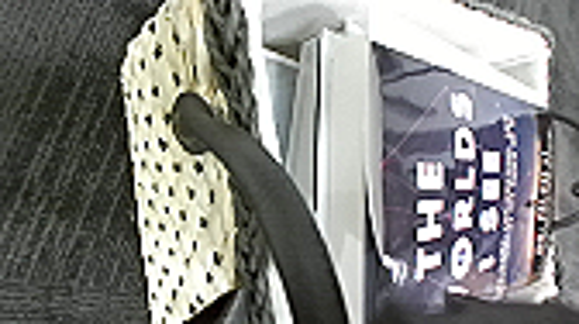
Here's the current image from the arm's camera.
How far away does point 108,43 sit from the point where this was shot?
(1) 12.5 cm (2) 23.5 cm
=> 2
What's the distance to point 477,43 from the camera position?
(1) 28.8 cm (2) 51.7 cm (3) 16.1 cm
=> 1
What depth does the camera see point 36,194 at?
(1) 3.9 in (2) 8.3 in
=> 2
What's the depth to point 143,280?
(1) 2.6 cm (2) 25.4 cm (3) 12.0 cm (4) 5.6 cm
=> 2
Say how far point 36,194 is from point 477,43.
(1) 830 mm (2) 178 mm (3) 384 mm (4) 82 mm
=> 3
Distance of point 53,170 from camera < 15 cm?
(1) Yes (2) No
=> 2
